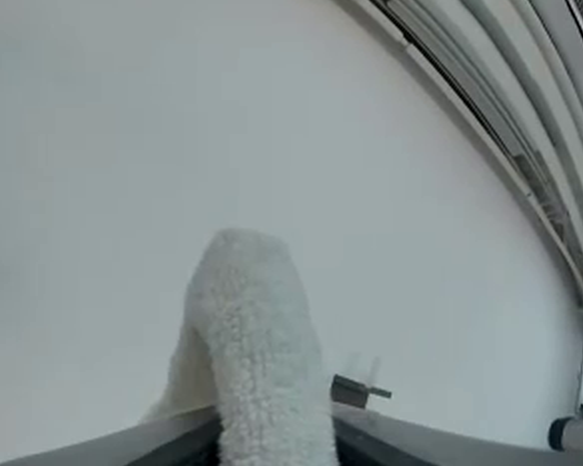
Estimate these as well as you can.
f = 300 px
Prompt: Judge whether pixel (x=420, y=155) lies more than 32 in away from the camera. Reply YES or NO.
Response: YES.

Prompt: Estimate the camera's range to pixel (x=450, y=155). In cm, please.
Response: About 154.9 cm.

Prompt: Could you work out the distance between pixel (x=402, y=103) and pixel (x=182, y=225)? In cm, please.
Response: About 120.4 cm.

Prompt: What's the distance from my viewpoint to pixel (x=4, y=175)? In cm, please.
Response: About 54.5 cm.

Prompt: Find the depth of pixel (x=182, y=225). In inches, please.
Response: About 30.0 in.

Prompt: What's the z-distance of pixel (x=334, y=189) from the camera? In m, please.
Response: About 1.053 m.

